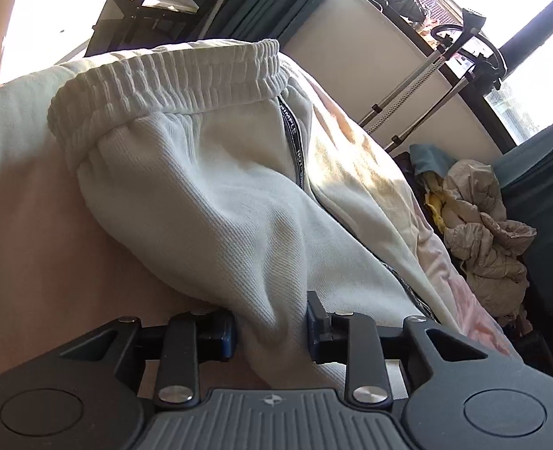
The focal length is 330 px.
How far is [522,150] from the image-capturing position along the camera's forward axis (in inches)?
49.16

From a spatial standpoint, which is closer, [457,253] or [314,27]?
[457,253]

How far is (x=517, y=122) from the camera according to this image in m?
1.382

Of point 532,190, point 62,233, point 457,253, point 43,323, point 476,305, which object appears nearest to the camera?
point 43,323

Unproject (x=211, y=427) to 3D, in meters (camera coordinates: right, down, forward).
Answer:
(-0.012, 0.037, 0.051)

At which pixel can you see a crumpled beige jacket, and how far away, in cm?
(484, 229), 112.0 cm

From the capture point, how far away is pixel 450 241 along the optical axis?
1.116 metres

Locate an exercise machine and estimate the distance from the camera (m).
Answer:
(462, 48), 1.007 m

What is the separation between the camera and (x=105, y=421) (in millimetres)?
48

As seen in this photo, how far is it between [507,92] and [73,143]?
1930 millimetres

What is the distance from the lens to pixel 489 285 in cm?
111.7

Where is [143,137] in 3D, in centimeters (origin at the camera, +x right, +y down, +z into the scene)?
(-5.5, -3.6, 12.6)

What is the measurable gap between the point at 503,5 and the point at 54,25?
6.578 feet

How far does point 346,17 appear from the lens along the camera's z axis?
137.2 cm

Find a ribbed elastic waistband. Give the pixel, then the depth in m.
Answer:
(171, 79), 0.149 m

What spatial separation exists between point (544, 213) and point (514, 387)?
189.2 cm

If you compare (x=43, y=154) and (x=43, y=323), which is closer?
(x=43, y=323)

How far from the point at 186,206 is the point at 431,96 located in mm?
1651

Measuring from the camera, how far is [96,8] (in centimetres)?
76.7

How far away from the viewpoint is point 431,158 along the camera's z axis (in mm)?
1313
